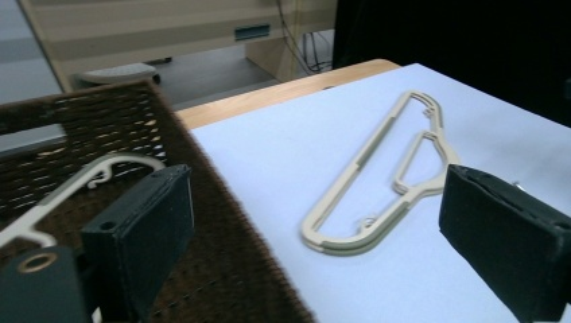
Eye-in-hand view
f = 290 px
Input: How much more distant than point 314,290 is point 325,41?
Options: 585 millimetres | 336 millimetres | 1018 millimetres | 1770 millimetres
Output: 1770 millimetres
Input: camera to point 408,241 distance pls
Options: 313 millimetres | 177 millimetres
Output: 313 millimetres
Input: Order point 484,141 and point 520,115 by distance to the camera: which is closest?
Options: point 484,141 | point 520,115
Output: point 484,141
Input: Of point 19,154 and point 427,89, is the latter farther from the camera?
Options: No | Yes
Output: Yes
